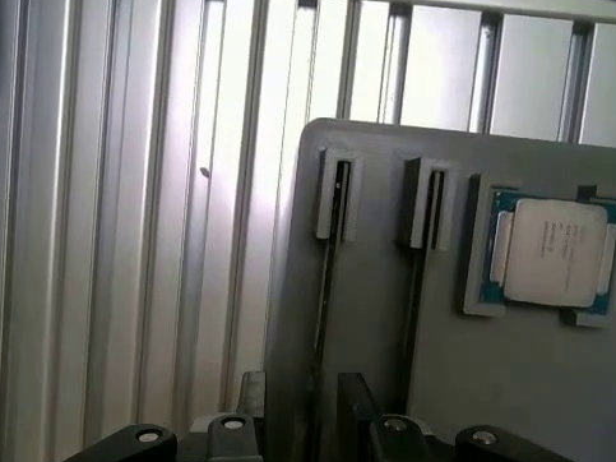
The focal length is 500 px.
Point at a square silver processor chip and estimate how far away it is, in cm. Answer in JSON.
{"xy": [559, 236], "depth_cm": 19.9}
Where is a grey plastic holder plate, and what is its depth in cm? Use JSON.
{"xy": [564, 386], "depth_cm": 21.8}
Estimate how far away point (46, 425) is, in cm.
23.2
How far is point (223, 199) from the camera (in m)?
0.223
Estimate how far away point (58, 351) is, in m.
0.230
